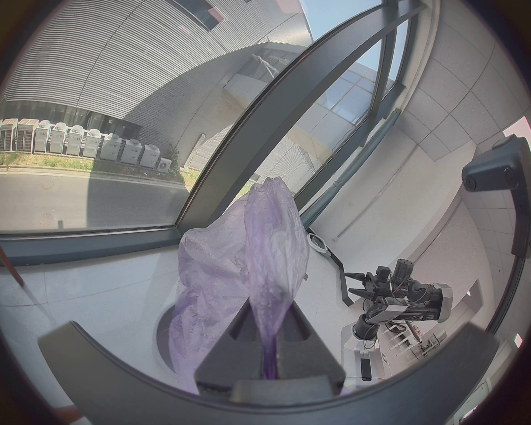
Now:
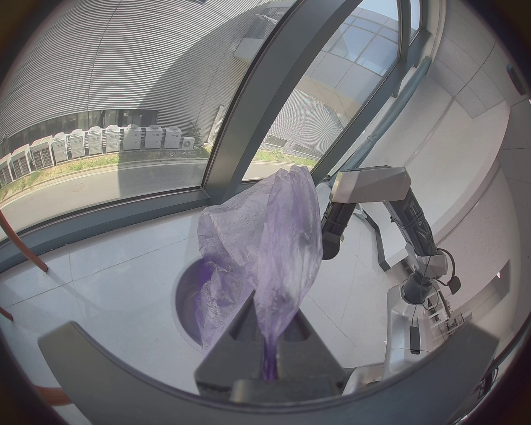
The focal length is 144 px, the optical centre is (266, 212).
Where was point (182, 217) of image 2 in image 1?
[153, 254]
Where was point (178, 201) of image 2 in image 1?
[151, 239]
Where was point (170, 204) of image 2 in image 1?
[143, 241]
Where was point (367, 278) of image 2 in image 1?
[330, 315]
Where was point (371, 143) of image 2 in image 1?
[337, 187]
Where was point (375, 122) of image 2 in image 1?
[342, 169]
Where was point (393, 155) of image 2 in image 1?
[356, 198]
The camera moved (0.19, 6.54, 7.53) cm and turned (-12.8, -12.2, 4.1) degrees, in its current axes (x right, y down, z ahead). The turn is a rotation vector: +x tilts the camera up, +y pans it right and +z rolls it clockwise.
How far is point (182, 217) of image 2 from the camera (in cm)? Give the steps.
In image 1: (153, 254)
Lens distortion: too large to triangulate
Depth by eye ≈ 58.6 cm
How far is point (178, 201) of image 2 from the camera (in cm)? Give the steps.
In image 1: (151, 239)
Lens distortion: too large to triangulate
Depth by eye ≈ 56.2 cm
